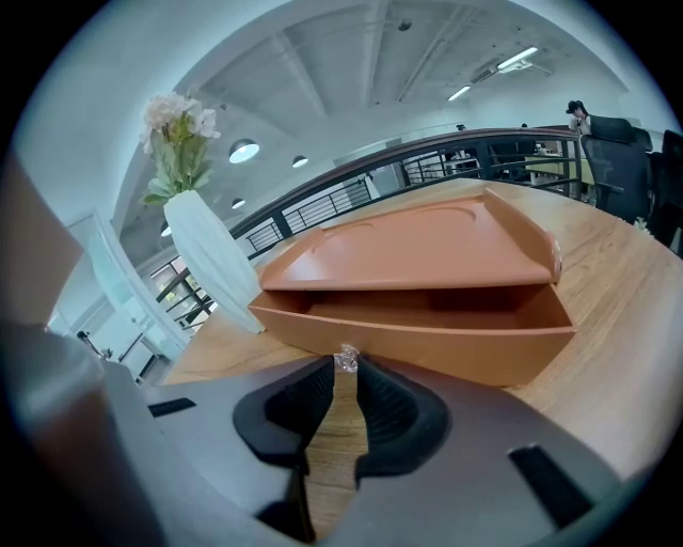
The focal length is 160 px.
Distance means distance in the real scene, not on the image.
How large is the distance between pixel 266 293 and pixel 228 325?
8.13 inches

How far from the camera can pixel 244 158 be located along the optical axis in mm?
2146

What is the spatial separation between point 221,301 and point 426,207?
275 millimetres

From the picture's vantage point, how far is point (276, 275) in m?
0.172

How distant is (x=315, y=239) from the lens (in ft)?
0.733

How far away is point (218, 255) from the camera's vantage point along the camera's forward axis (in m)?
0.162

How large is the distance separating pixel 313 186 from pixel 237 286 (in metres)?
0.773

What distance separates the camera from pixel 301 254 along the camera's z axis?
19.6 cm

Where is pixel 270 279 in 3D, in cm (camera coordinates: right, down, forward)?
(-8.1, 0.5, 16.7)

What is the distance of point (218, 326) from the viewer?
29.3 cm

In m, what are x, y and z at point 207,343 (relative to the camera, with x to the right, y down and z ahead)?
(-0.274, 0.137, 0.252)

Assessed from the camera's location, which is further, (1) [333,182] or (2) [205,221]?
(1) [333,182]

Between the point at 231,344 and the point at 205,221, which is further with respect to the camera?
the point at 231,344

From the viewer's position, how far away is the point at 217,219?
167mm

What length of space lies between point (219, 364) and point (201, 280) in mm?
133

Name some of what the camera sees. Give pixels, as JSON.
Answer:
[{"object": "clear knob", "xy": [346, 359]}]

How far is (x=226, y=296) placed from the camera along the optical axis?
0.172 m
